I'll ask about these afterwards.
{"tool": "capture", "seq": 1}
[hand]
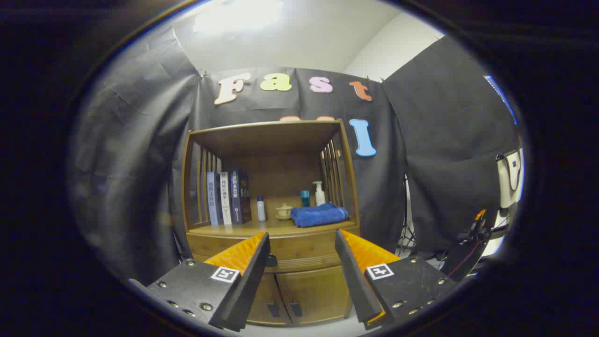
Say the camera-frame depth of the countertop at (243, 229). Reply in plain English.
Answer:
47.2 cm or so.
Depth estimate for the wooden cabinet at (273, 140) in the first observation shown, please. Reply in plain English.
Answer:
Depth: 62.9 cm.
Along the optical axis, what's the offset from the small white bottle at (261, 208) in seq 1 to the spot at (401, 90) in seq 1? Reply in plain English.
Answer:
The gap is 35.2 cm.
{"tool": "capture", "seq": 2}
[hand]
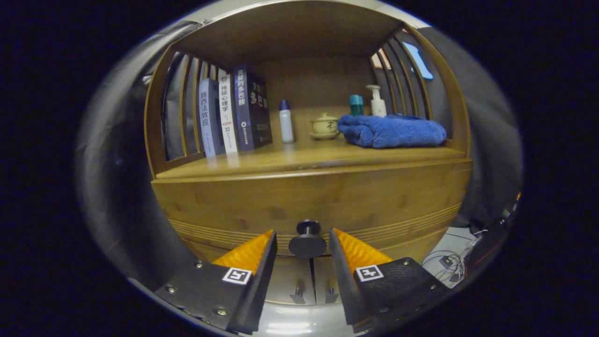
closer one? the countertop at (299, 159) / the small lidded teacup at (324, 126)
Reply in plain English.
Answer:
Looks like the countertop.
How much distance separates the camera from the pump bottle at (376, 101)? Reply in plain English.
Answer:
Depth: 37.0 cm.
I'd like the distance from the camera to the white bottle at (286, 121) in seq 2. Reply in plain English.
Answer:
Somewhere near 39.1 cm.
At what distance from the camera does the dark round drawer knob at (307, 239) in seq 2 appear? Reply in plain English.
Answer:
It's roughly 12.1 cm from the lens.
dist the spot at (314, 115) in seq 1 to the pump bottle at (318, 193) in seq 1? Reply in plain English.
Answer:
Approximately 59.9 cm.
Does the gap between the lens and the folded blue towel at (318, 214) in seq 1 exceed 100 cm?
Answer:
no
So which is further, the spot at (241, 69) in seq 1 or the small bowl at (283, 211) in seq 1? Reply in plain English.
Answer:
Probably the spot at (241, 69) in seq 1.
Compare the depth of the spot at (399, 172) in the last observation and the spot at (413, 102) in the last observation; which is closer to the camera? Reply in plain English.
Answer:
The closer one is the spot at (399, 172) in the last observation.
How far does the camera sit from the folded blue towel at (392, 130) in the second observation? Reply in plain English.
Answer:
18.4 cm, roughly.
